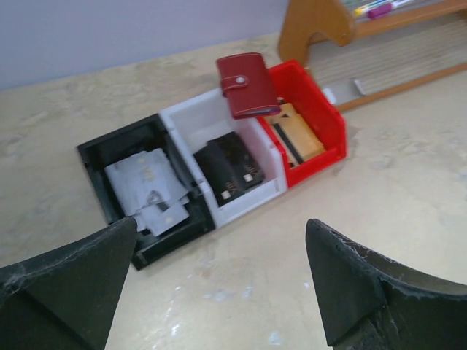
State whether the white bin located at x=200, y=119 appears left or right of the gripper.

left

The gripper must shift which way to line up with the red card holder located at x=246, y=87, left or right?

right

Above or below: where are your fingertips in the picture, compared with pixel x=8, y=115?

below

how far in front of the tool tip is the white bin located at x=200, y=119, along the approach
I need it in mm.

300

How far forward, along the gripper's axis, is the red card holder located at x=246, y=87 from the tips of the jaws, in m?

0.289

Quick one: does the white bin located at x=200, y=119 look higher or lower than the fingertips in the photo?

higher

